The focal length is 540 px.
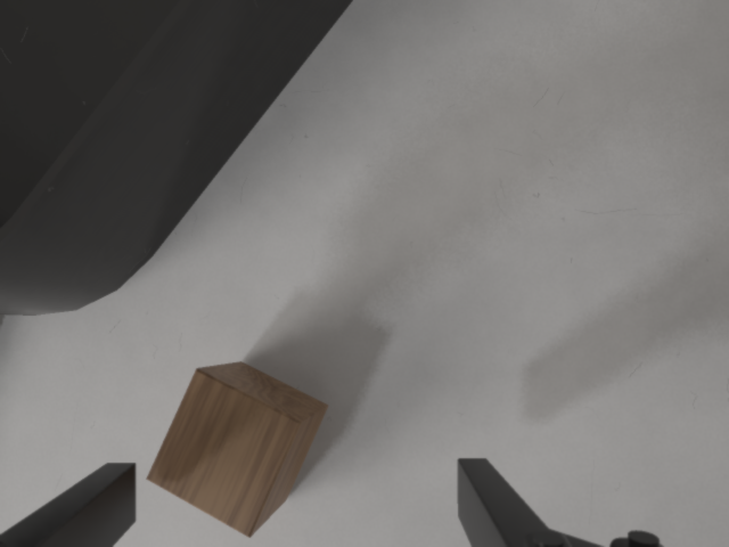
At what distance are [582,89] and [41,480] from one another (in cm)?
21.7

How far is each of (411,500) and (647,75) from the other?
14.7cm

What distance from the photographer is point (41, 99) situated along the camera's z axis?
0.192 metres

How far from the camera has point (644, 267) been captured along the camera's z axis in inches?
6.18

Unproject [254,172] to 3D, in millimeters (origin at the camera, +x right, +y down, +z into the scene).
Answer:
(-37, -34, 180)

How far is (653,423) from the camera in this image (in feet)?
0.500

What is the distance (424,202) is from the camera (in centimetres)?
16.9

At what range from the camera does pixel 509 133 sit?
16.7 cm

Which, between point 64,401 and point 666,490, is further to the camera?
point 64,401

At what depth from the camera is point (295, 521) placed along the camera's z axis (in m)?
0.165

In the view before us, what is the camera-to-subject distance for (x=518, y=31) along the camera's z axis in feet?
0.559

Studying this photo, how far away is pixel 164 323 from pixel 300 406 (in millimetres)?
60

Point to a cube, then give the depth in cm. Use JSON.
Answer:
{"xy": [237, 445], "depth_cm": 13.8}

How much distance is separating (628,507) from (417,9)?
16.5 cm

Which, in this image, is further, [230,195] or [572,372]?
[230,195]

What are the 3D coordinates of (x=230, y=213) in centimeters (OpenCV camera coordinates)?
(-4.5, -2.0, 17.9)

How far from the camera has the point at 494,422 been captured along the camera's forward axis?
0.522 feet
